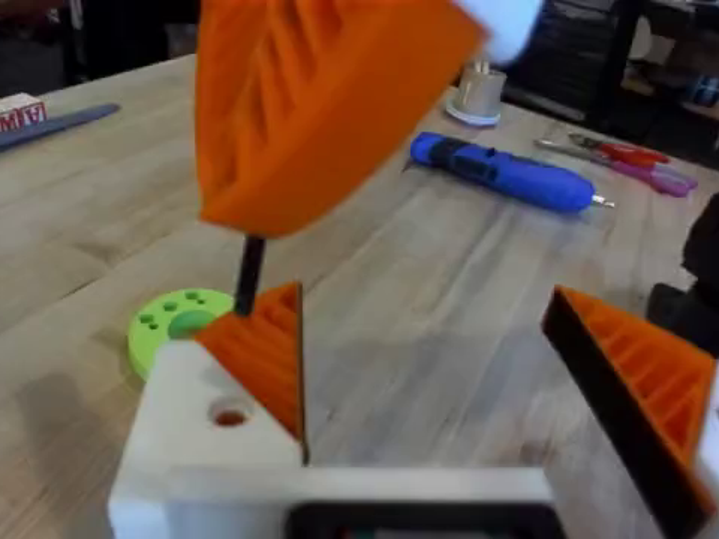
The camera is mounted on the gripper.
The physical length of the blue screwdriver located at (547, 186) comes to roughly 0.24 metres.
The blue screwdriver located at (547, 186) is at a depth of 0.59 metres.
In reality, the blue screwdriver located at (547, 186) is 0.04 metres wide.
